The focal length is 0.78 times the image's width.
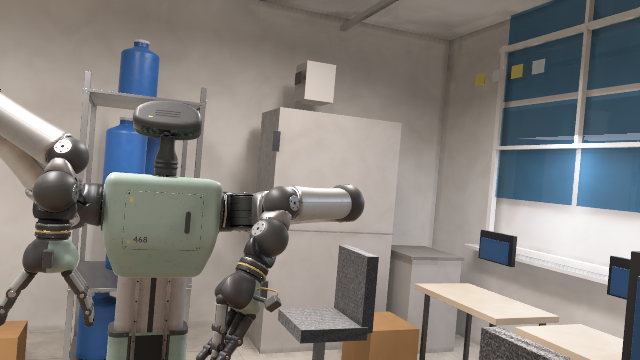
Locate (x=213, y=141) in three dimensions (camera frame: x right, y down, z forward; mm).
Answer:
(-960, -347, 4524)

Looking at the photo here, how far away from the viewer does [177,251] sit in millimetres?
1353

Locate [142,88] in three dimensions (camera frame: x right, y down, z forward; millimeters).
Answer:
(-1225, -631, 3464)

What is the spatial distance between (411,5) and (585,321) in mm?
2899

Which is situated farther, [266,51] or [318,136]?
[266,51]

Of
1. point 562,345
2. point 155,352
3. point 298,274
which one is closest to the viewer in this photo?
point 155,352

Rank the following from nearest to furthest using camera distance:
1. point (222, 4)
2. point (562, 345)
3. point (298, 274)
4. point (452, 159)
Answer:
point (562, 345), point (298, 274), point (222, 4), point (452, 159)

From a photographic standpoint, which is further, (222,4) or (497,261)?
(222,4)

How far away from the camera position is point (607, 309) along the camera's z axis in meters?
3.45

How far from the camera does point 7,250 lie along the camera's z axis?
156.33 inches

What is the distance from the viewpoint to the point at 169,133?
4.370 ft

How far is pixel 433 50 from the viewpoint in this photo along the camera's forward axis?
5.33 metres

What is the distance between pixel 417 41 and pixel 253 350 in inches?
135.51

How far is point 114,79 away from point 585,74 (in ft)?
12.15

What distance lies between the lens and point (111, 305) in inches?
135.22

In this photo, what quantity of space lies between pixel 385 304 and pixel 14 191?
124.70 inches

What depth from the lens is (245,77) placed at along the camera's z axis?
15.112 ft

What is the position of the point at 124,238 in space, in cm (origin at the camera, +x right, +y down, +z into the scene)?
(-50.5, 15.1, 129.8)

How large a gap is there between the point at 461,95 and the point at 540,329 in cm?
296.8

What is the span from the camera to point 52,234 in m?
0.91

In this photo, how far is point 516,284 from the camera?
4.25 meters

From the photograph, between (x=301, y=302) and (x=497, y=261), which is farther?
(x=301, y=302)

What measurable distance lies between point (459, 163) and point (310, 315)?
8.411ft
